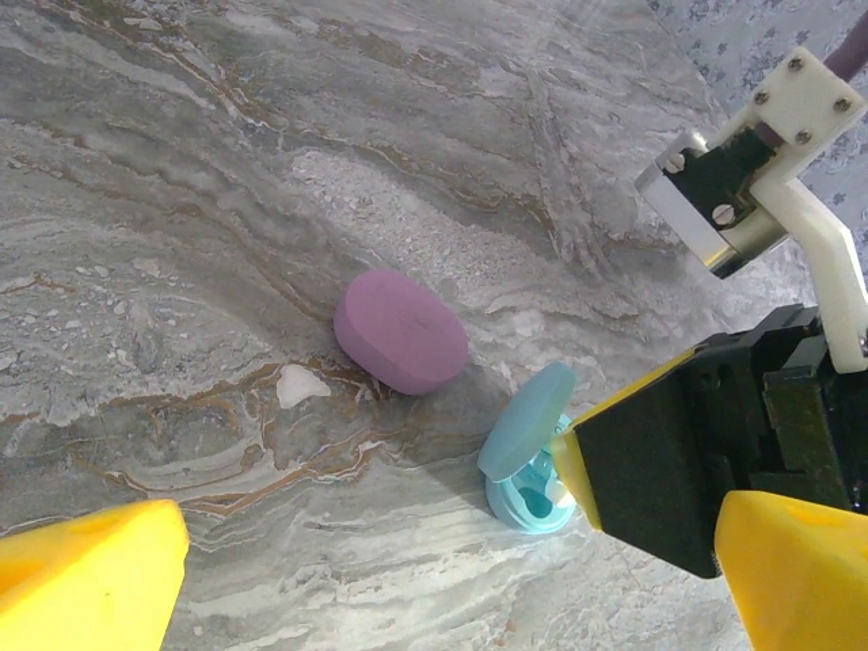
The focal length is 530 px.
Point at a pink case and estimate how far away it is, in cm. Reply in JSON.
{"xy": [403, 330], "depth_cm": 21.9}
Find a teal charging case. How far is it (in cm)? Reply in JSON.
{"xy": [536, 501], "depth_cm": 22.3}
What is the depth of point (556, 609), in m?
0.223
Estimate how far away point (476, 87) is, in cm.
37.7
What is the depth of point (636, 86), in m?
0.510
